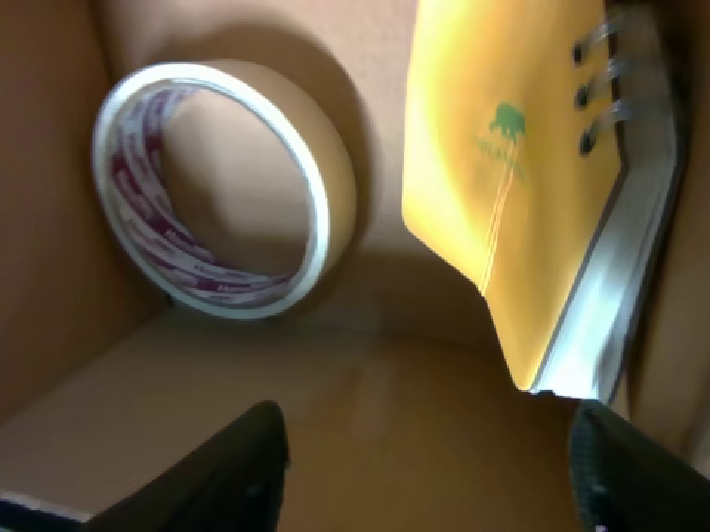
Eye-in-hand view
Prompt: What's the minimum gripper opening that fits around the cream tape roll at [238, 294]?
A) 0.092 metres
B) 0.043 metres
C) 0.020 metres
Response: A

